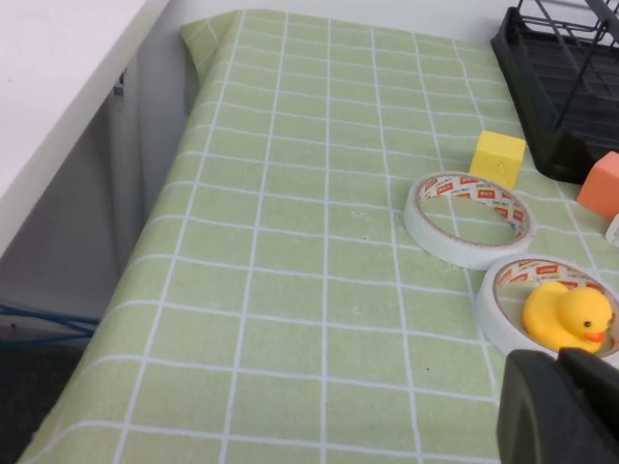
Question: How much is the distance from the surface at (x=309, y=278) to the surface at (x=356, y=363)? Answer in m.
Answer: About 0.070 m apart.

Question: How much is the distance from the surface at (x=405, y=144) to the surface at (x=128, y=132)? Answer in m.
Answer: About 0.399 m apart.

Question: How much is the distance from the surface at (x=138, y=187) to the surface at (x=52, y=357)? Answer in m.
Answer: About 0.455 m apart.

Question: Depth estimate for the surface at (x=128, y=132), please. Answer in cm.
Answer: Its depth is about 78.8 cm.

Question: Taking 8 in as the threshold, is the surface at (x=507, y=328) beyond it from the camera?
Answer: Yes

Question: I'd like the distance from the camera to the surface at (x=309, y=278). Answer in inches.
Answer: Estimated at 15.7 in.

